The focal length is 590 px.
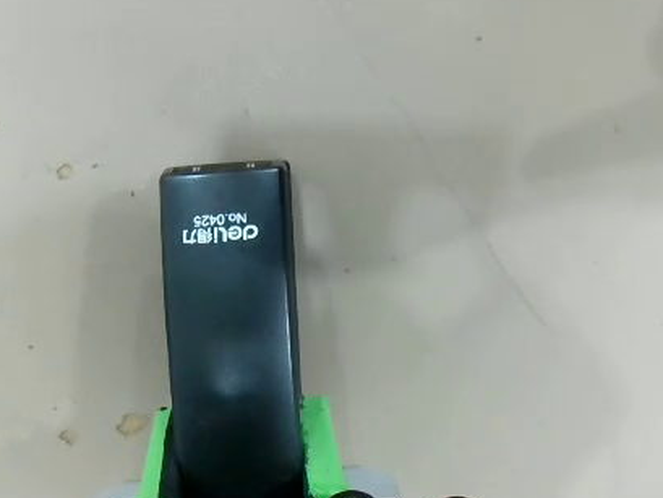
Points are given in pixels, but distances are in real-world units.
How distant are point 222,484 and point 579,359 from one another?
0.117 meters

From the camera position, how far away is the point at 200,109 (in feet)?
0.508

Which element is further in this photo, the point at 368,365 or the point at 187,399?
the point at 368,365

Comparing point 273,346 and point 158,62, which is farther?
point 158,62

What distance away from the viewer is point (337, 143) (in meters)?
0.159

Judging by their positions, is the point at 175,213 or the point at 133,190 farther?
the point at 133,190

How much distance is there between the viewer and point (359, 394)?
0.557 feet

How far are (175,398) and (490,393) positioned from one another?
9.8 cm

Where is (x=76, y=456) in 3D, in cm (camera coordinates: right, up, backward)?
(-8.0, -6.5, -16.6)

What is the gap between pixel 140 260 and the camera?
0.159 meters

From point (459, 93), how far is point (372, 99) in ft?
0.082

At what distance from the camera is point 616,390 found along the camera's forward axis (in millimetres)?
177

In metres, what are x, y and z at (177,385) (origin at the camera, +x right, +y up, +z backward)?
(-0.034, -0.029, -0.123)

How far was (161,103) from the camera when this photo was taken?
153 millimetres

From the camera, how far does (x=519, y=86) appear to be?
161 mm

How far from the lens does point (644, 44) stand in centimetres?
16.1

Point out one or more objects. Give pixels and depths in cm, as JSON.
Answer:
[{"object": "stapler", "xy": [235, 321], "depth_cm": 12.5}]

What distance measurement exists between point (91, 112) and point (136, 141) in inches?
0.63
